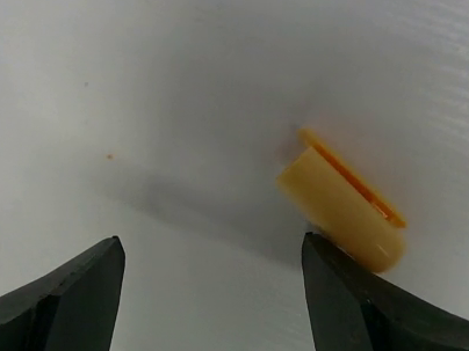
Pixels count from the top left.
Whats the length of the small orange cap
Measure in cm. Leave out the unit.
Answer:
4.3
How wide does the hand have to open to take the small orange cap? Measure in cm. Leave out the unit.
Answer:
1.9
